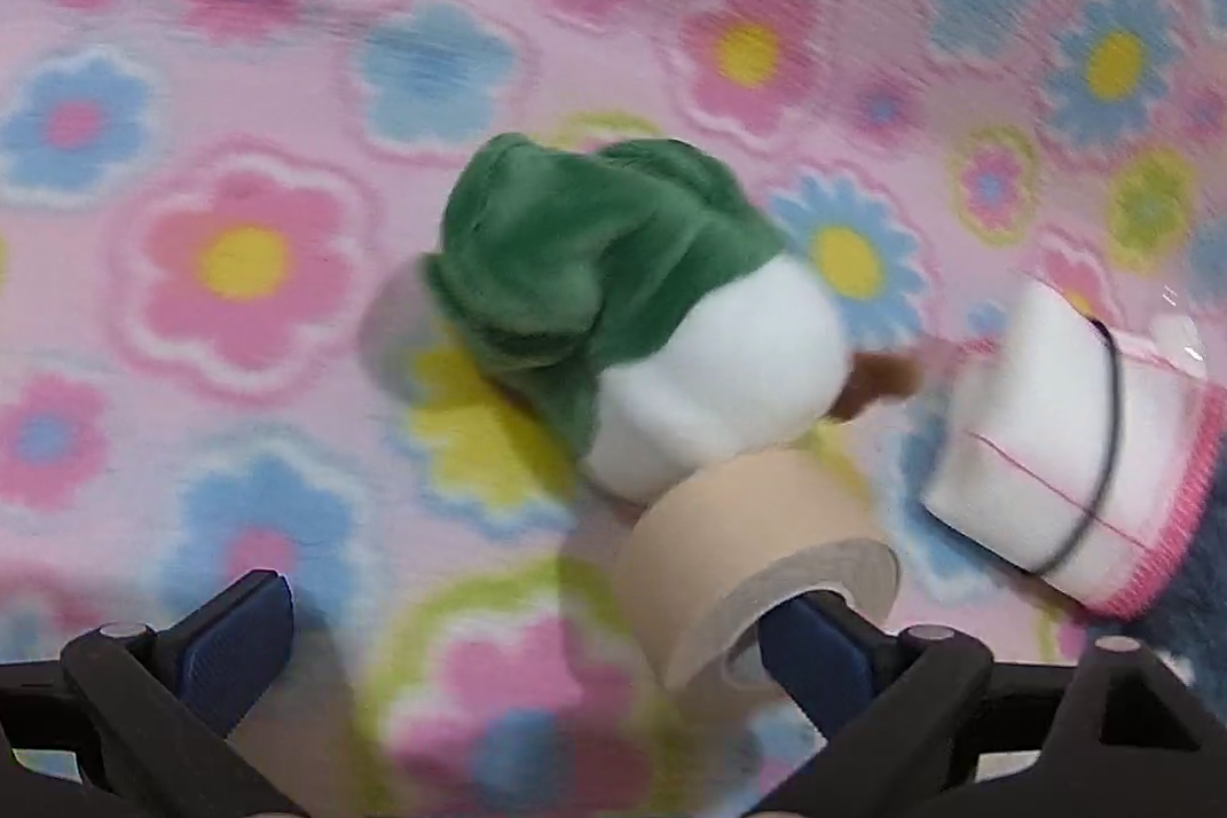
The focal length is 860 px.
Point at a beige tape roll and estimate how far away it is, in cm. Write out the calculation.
Location: (760, 529)
Endpoints: (642, 645), (865, 506)
Span in the image = √((865 - 642)² + (645 - 506)²) = 263 px
Physical span ≈ 4.5 cm
Depth = focal length · physical span / span in the image = 860 · 4.5 / 263 = 14.7 cm
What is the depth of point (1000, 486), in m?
0.192
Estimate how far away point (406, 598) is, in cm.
16.3
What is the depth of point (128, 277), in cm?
17.4
